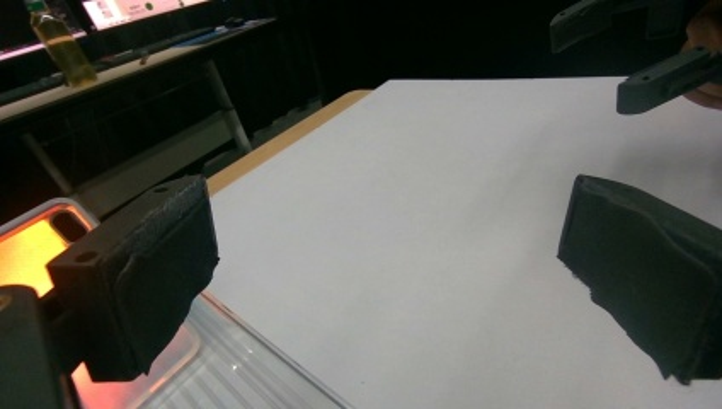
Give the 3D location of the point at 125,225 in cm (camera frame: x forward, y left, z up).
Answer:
(6.9, 4.4, -0.4)

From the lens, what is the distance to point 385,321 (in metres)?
0.249

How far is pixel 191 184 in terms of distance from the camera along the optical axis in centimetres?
8.4

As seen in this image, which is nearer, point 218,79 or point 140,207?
point 140,207

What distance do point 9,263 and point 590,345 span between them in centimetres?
36.0

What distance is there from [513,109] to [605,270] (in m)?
0.440

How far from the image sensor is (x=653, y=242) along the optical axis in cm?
6.7

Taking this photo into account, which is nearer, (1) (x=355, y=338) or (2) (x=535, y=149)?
(1) (x=355, y=338)

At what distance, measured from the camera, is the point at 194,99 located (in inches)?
69.24

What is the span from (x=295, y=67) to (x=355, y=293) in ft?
8.152

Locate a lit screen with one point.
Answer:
(145, 12)

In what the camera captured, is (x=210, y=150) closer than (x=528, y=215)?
No

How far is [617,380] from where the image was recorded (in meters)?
0.187

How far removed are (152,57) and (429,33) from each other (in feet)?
3.000

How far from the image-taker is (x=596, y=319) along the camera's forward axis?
217mm

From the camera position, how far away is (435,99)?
0.558 meters

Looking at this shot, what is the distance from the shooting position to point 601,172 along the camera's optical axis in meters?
0.330

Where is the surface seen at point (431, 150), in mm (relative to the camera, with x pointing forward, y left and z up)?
(432, -83, 63)
